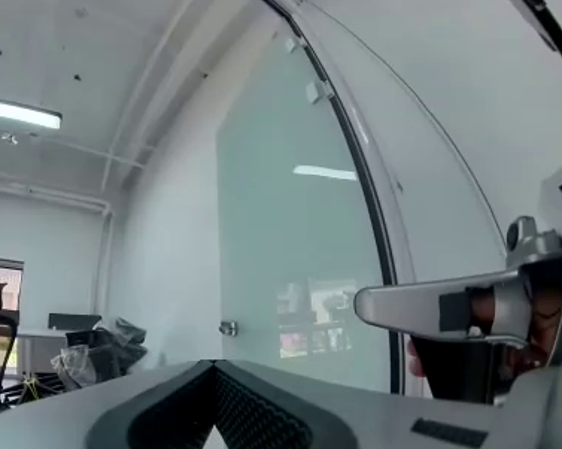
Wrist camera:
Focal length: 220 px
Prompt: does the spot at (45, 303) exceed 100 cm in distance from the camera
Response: Yes

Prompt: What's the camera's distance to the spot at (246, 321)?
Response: 96.1 cm

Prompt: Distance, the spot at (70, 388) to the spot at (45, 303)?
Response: 202.5 cm

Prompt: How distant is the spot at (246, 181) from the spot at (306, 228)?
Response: 51.9 cm

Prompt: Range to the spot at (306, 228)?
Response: 76.1 cm

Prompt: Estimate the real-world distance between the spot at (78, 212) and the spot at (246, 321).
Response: 376.8 cm

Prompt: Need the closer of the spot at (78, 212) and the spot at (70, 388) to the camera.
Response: The spot at (70, 388)

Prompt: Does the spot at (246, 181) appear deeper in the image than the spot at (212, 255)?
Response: No

